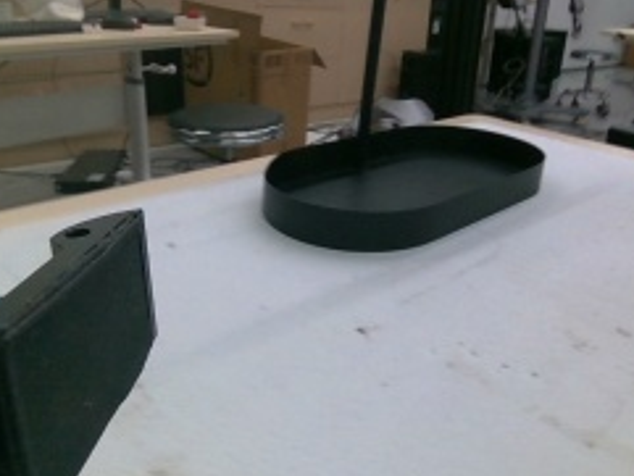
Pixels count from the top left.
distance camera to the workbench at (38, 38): 55 in
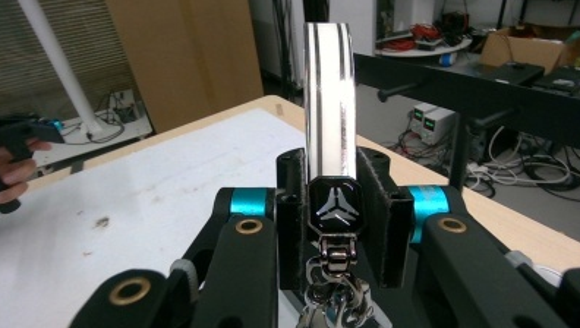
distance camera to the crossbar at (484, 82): 7 in
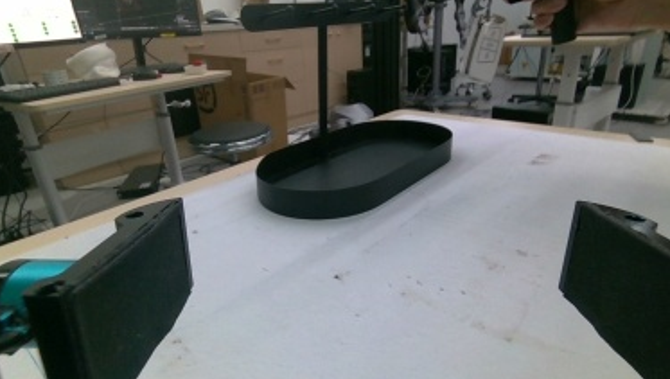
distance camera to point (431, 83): 141 in
